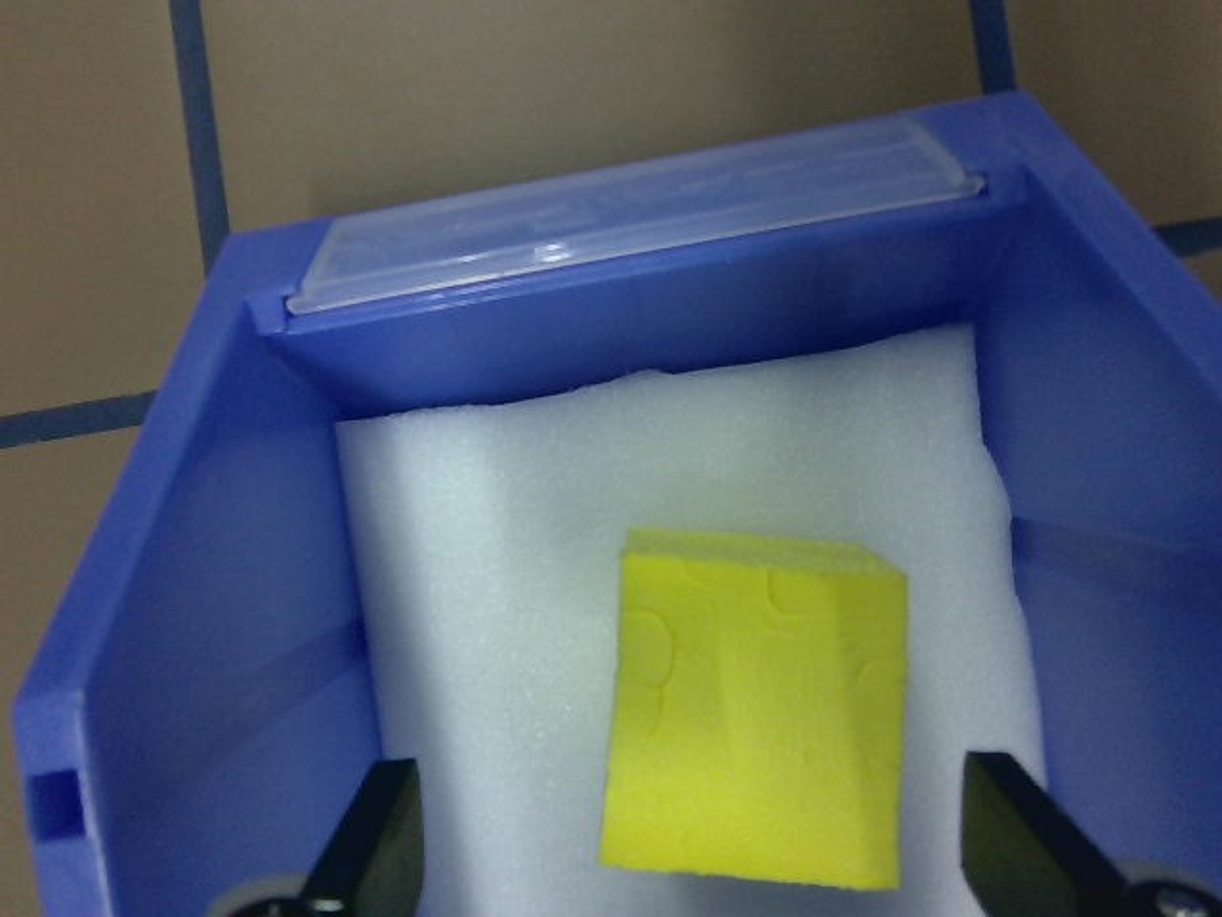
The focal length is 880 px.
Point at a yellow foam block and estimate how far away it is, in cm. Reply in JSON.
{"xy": [757, 730], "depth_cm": 17.2}
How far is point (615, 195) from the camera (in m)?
0.211
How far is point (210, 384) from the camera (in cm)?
18.4
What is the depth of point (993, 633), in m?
0.230
